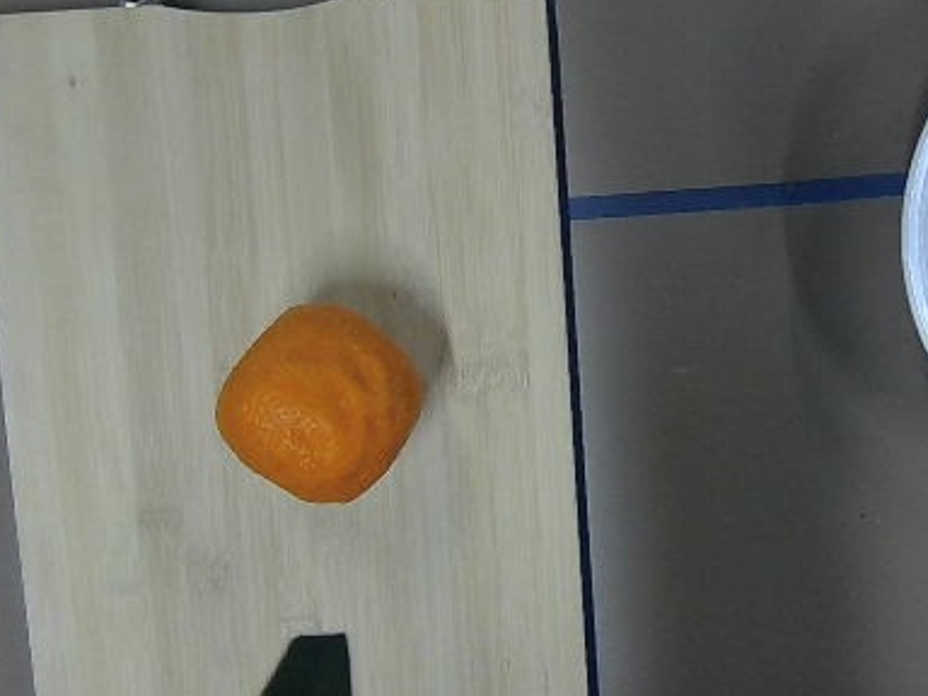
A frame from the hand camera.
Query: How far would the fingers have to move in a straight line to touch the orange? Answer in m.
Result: 0.293 m
